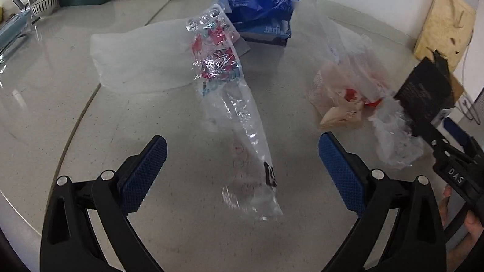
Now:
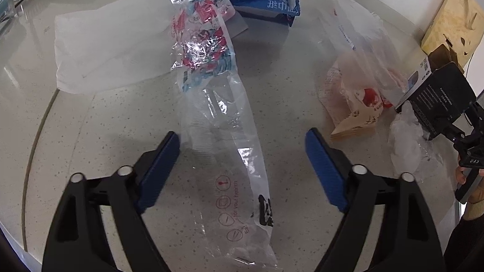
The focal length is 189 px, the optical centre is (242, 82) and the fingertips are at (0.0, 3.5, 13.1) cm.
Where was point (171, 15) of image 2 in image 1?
[189, 39]
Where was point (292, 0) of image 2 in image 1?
[285, 25]
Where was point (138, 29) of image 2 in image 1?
[163, 50]
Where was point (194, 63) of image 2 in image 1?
[210, 75]
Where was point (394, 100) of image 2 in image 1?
[374, 98]
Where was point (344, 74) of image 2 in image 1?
[326, 79]
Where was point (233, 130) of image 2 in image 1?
[243, 120]
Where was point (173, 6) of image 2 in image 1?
[189, 33]
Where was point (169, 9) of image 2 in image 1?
[186, 34]
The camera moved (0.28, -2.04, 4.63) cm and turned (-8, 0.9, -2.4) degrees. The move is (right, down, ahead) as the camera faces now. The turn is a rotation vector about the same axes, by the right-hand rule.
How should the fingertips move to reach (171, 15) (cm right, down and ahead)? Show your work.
Same point in image 1: (189, 39)
Lens distortion: too large to triangulate
Depth ≈ 18.4 cm
Right of the camera ≈ -7.6 cm
Down from the camera ≈ -7.2 cm
From the fingertips = (right, down, depth) - fingertips = (-7.6, -7.2, 18.4) - (0.0, 3.5, 13.1) = (-7.6, -10.7, 5.3) cm
Between the fingers? no
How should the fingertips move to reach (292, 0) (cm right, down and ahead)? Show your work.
Same point in image 1: (285, 25)
Lens distortion: small
Without the rotation = (285, 25) rotated by (8, -0.9, 2.4) degrees = (287, -3)
Disparity in x = 287 - 292 = -5 px, too small to triangulate
Depth ≈ 20.1 cm
Right of the camera ≈ 5.9 cm
Down from the camera ≈ -9.5 cm
From the fingertips = (right, down, depth) - fingertips = (5.9, -9.5, 20.1) - (0.0, 3.5, 13.1) = (5.9, -13.0, 7.0) cm
Between the fingers? no
